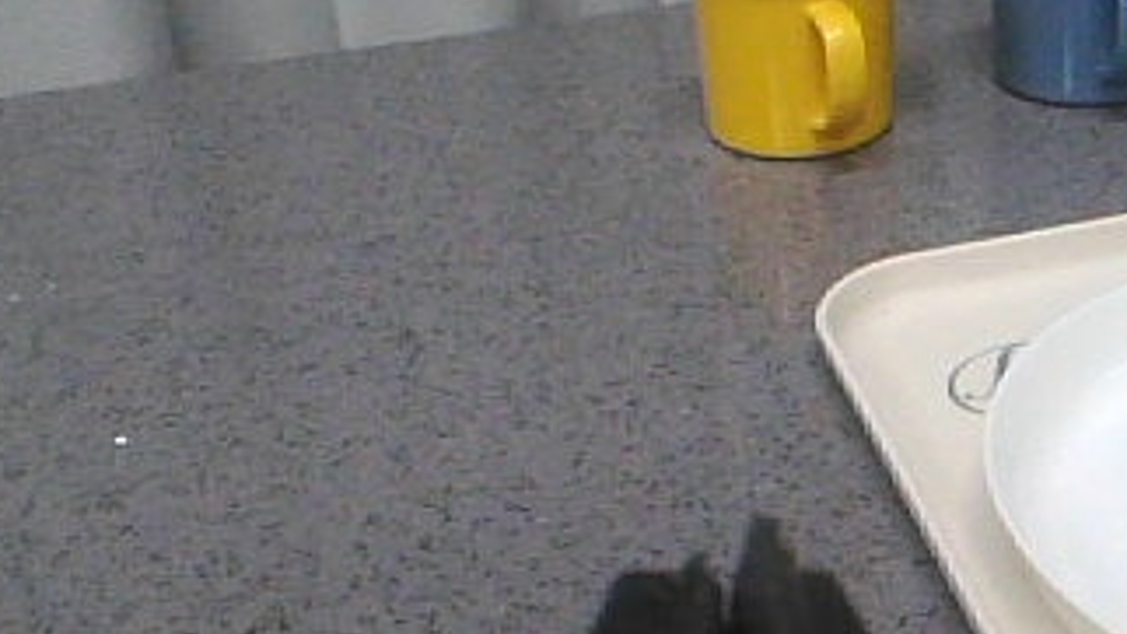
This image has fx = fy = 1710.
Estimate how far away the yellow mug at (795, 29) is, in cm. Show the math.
True size ≈ 6.7 cm
Edges: (698, 29), (890, 29)
Size in pixels = 890 − 698 = 192 px
Depth = focal length × true size / size in pixels = 1710 × 6.7 / 192 = 59.7 cm
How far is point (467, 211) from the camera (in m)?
0.58
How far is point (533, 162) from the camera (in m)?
0.61
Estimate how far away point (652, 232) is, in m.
0.55
